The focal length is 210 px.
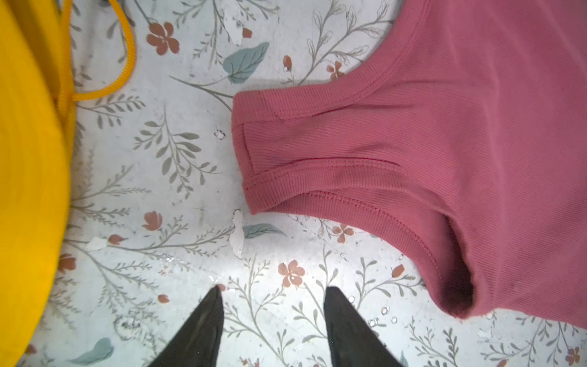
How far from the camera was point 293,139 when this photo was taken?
0.446ft

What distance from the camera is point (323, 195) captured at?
0.141 m

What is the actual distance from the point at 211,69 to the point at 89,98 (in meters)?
0.069

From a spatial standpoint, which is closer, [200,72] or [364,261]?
[200,72]

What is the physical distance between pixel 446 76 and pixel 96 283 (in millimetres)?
266

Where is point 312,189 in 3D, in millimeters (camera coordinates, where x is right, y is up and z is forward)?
(24, -5, 138)

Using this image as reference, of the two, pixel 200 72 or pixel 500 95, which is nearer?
pixel 200 72

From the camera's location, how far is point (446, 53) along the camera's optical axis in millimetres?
142

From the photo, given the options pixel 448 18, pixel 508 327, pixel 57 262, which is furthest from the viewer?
pixel 508 327

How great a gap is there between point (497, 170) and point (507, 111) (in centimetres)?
4.2

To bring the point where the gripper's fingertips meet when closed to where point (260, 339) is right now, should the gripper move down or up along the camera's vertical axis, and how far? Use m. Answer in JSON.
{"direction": "down", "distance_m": 0.055}

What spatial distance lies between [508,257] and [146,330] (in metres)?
0.270

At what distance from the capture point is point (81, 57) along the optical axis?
0.117m

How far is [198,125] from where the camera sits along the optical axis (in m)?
0.129

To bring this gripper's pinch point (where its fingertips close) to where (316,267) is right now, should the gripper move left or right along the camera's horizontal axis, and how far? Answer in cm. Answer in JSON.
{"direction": "right", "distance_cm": 2.9}

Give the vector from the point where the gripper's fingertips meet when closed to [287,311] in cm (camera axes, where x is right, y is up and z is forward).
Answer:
(0.8, -3.7, 5.4)

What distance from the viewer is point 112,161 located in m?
0.124

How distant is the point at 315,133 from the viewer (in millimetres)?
137

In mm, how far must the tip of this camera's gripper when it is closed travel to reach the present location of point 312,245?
58

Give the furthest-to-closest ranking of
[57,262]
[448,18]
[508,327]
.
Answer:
[508,327] > [448,18] > [57,262]

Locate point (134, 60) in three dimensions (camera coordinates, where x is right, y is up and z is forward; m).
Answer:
(-0.084, 0.067, 0.121)

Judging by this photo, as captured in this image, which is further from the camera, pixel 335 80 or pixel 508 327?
pixel 508 327

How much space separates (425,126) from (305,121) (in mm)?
87

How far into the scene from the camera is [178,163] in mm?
129

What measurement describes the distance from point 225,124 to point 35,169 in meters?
0.104

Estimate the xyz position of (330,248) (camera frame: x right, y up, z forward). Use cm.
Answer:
(3.8, -4.5, 14.7)

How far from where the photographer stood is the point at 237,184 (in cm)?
13.5
